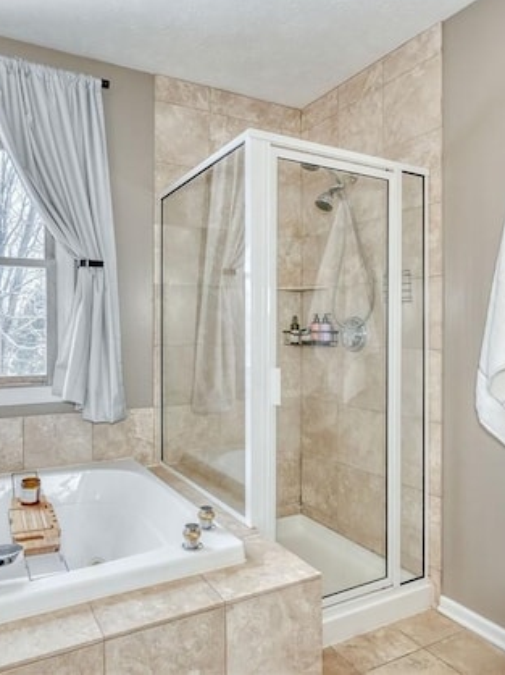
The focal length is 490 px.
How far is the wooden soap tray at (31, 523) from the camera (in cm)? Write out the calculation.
Edge pixels: (43, 498), (42, 554)
True size ~ 21.4 cm
Size in the image = sqrt((43 - 42)**2 + (554 - 498)**2) = 56 px
Depth = focal length * true size / size in the image = 490 * 21.4 / 56 = 187.2 cm
